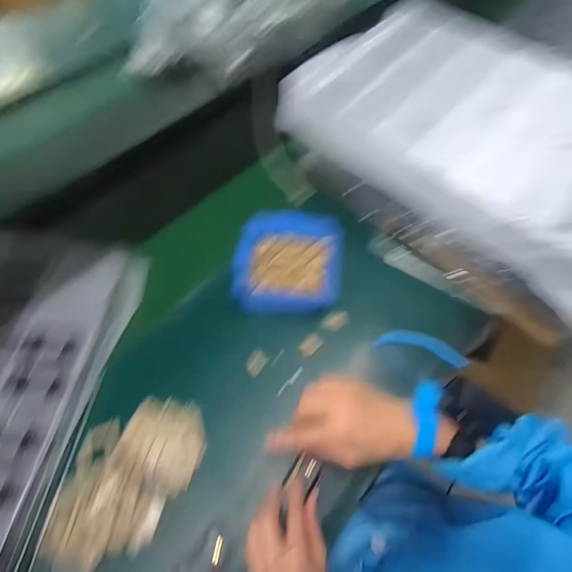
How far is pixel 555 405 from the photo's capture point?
1.14 meters

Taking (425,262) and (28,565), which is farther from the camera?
(425,262)

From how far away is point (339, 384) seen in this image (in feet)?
1.18

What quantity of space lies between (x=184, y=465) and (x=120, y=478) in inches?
2.80

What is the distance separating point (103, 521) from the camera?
0.39 m

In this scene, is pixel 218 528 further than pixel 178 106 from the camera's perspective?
No

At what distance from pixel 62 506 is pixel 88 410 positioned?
0.11 metres

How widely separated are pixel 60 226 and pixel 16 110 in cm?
56.5

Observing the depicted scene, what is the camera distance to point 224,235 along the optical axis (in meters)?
0.60

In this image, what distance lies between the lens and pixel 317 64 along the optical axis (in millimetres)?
544

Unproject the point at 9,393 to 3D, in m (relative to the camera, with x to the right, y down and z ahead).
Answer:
(-0.344, 0.135, 0.454)

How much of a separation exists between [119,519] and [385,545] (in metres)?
0.33

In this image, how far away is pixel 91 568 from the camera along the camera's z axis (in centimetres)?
37.8

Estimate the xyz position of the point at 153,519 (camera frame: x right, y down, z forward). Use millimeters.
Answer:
(-150, 267, 398)

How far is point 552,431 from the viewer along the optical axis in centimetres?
32.7

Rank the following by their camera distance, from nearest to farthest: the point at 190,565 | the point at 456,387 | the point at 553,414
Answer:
the point at 456,387
the point at 190,565
the point at 553,414

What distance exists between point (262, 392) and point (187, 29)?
89.1 cm

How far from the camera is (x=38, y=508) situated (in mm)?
395

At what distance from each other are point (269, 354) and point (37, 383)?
295 mm

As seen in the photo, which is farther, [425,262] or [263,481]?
[425,262]

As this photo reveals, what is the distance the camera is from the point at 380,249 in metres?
0.56

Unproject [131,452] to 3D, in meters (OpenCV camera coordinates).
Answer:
(-0.184, 0.202, 0.425)

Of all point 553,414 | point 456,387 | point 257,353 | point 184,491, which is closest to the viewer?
point 456,387
